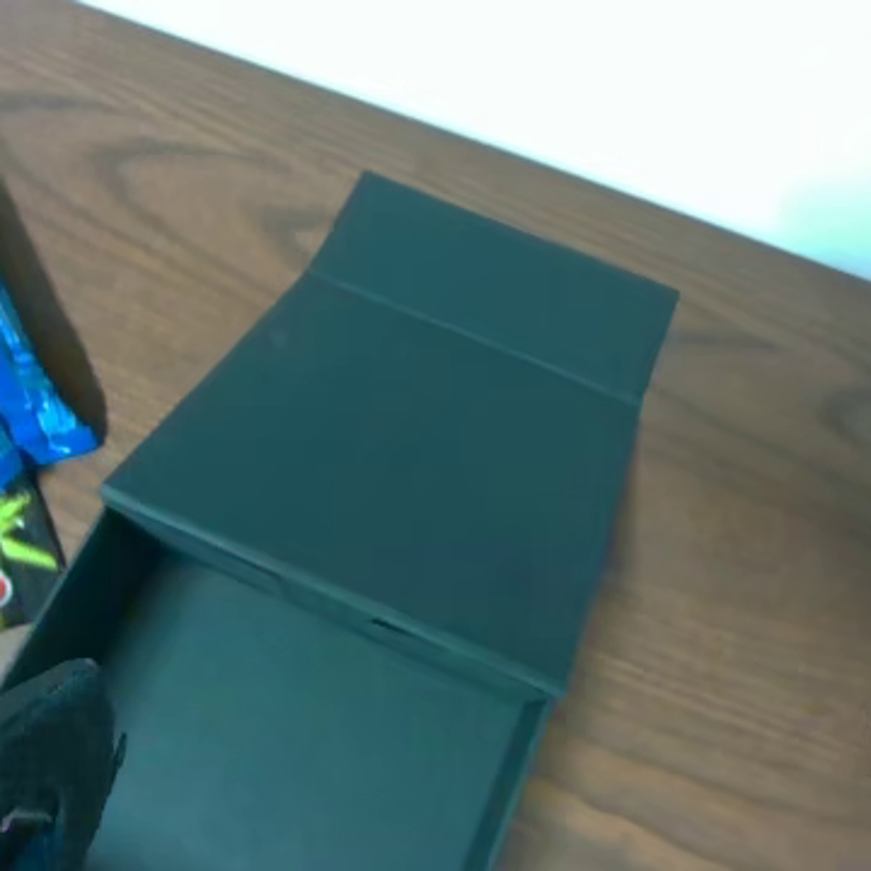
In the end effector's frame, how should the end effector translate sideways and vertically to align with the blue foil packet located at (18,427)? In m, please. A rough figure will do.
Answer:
0.23 m left, 0.08 m down
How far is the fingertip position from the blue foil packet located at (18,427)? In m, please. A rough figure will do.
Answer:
about 0.36 m
